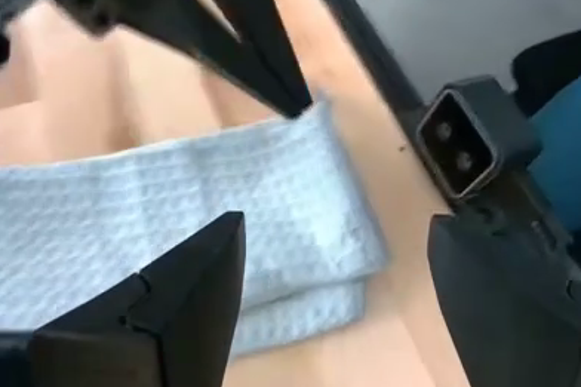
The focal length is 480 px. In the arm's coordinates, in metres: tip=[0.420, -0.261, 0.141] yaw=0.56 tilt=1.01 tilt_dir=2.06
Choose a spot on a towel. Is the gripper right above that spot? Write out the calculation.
Towel: at (8, 242)
Spot straight below the gripper: (290, 378)
Error right in the picture ≈ -0.126 m
Error up in the picture ≈ 0.047 m
Picture right, in the arm's axes = (cos(yaw), sin(yaw)) = (cos(0.56), sin(0.56)) = (0.847, 0.531)
Picture up, in the arm's axes = (-sin(yaw), cos(yaw)) = (-0.531, 0.847)
Move = error right × picture right + error up × picture up = -0.126 × (0.847, 0.531) + 0.047 × (-0.531, 0.847) = (-0.132, -0.027) m
New position = tip + move = (0.420, -0.261) + (-0.132, -0.027) = (0.288, -0.288) m
Length of the move = √((-0.132)² + (-0.027)²) = 0.135 m
Lined up (within 0.02 m)? 0.135 ≥ 0.02, so no
